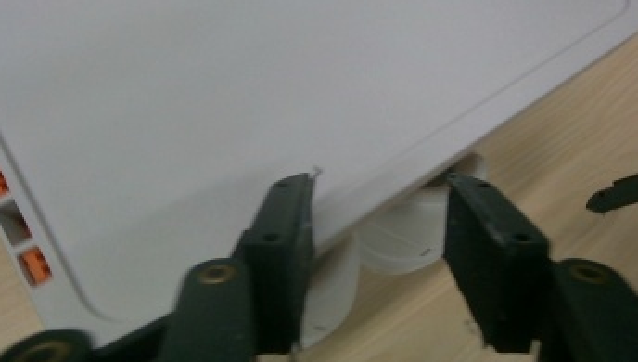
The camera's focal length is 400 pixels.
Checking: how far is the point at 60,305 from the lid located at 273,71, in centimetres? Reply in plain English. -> Between the point at 60,305 and the lid located at 273,71, the distance is 9 cm.
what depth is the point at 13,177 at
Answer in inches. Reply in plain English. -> The range from the camera to the point at 13,177 is 4 in.
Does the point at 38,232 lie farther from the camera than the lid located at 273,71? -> no
